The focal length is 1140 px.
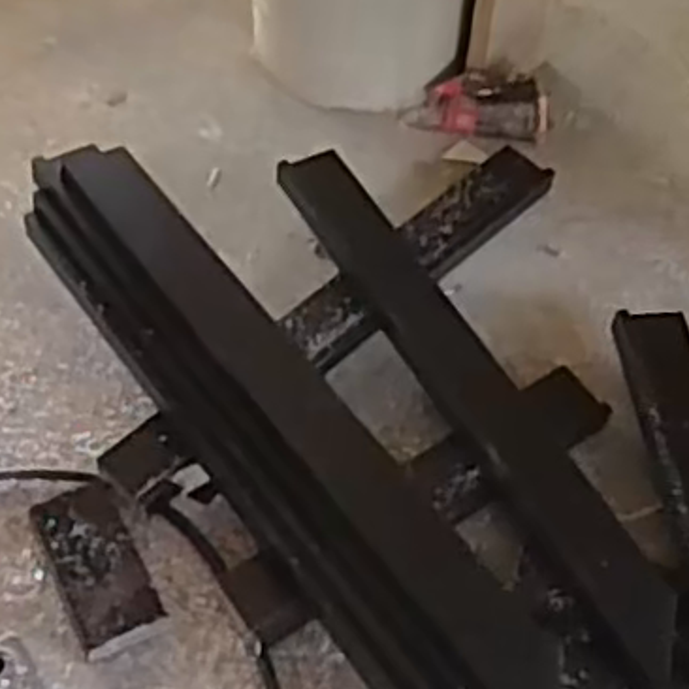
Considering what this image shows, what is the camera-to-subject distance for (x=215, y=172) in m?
0.824

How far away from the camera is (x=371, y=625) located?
0.582 m

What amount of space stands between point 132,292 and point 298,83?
0.873 feet

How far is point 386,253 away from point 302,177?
0.079 m

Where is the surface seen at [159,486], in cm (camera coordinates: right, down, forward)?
(-10.6, 8.1, 66.4)

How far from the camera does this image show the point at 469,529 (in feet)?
2.249

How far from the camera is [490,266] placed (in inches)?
30.50

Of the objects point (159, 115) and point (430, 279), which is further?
point (159, 115)

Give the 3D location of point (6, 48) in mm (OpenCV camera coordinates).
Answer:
(-264, -232, 885)

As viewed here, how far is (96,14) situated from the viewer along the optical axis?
0.911 meters

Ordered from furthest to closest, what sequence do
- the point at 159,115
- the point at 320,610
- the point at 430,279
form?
1. the point at 159,115
2. the point at 430,279
3. the point at 320,610

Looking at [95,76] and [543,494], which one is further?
[95,76]

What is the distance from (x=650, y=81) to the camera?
2.904 feet

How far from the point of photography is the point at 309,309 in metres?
0.738

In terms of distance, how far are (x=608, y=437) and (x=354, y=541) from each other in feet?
0.662

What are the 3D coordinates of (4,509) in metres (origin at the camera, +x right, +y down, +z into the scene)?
(-0.196, 0.094, 0.670)

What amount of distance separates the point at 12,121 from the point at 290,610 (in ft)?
1.431

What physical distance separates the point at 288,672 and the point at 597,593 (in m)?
0.171

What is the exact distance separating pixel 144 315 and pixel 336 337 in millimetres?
125

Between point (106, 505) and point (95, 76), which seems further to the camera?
point (95, 76)

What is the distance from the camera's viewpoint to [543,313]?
75.7 centimetres

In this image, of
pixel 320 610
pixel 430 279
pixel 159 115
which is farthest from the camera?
pixel 159 115

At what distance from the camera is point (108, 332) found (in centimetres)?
70.1
